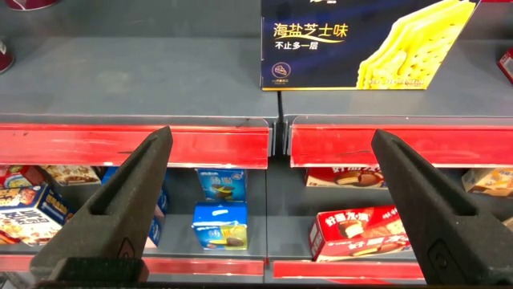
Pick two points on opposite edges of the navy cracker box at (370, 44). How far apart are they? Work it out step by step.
Physical size ≈ 15.4 cm
Edges: (262, 44), (451, 44)
Apparent size = 451 - 262 = 189 px
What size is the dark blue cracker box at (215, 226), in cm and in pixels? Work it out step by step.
Physical size ≈ 9.6 cm
Edges: (192, 226), (246, 226)
Apparent size = 246 - 192 = 54 px
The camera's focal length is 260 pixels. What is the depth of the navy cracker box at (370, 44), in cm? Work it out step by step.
Depth = focal length · physical size / apparent size = 260 · 15.4 / 189 = 21.2 cm
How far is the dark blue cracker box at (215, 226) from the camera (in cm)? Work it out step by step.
Depth = focal length · physical size / apparent size = 260 · 9.6 / 54 = 46.2 cm
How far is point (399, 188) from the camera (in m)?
0.101
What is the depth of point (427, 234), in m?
0.084
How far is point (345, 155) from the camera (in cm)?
23.4
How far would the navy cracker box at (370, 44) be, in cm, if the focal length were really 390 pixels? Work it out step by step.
Depth = focal length · physical size / apparent size = 390 · 15.4 / 189 = 31.8 cm
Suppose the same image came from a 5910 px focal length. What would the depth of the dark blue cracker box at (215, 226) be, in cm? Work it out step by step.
Depth = focal length · physical size / apparent size = 5910 · 9.6 / 54 = 1050.7 cm
